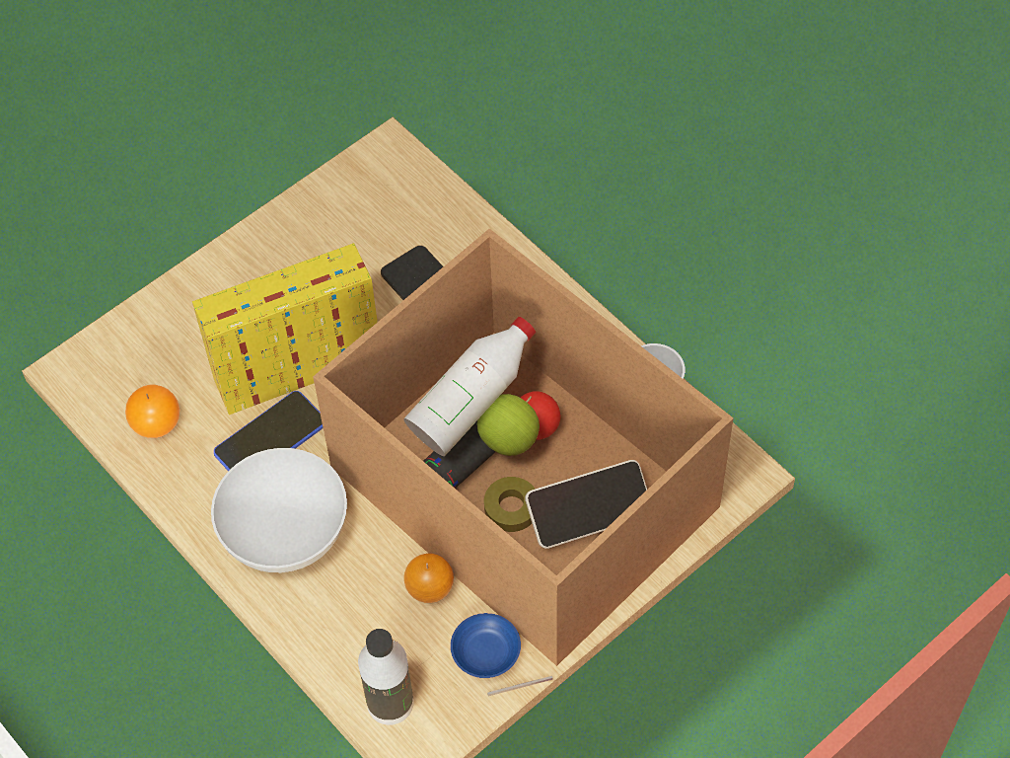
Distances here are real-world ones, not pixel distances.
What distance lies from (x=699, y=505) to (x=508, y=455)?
0.245 metres

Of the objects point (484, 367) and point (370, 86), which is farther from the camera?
point (370, 86)

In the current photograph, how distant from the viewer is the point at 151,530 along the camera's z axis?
10.611 ft

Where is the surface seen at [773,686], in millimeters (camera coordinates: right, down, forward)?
(420, 480, 3065)

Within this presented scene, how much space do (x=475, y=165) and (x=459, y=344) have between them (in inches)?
43.90

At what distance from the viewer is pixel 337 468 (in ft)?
8.209

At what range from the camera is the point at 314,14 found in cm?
382.8

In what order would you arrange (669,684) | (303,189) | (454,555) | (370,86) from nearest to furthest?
(454,555) < (303,189) < (669,684) < (370,86)

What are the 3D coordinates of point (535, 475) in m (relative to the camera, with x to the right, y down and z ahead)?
(0.038, 0.123, 2.505)

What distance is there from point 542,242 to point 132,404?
1.186 metres

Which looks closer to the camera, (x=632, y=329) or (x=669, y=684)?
(x=669, y=684)

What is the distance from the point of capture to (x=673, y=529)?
2384 mm

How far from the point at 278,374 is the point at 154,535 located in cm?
79.3

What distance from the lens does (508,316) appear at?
255.2 centimetres

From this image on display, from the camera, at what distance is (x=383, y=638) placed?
2198mm

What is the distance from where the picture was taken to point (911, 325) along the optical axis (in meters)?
3.415

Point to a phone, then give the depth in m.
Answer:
(584, 502), 2.446 m

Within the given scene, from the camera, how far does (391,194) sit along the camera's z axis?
9.027 ft
